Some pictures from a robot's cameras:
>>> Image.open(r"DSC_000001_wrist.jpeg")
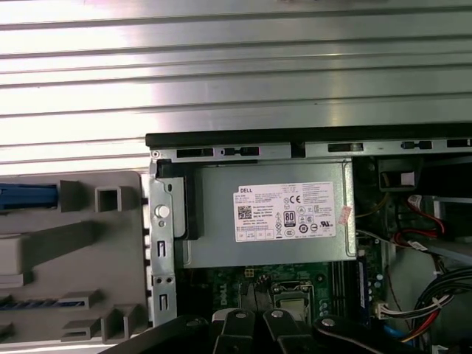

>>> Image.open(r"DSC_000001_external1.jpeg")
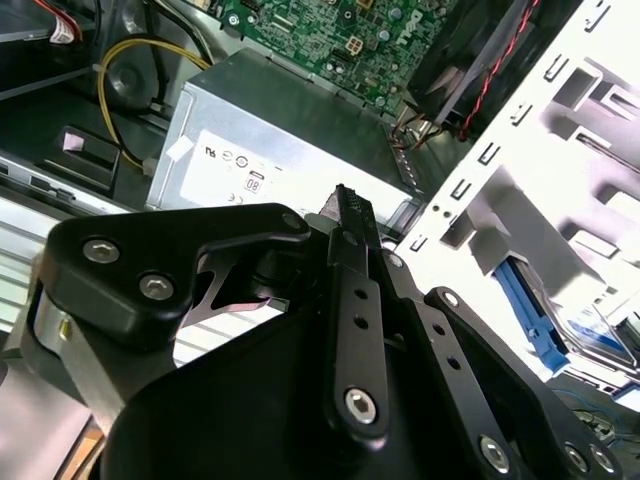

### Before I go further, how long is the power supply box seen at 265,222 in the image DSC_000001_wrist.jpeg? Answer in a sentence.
It's 11.5 cm long.

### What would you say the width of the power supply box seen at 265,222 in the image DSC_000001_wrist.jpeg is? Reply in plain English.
The power supply box seen at 265,222 in the image DSC_000001_wrist.jpeg: about 7.7 cm.

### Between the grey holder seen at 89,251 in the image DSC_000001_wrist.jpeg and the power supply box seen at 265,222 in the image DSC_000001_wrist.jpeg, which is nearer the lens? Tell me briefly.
Should be the power supply box.

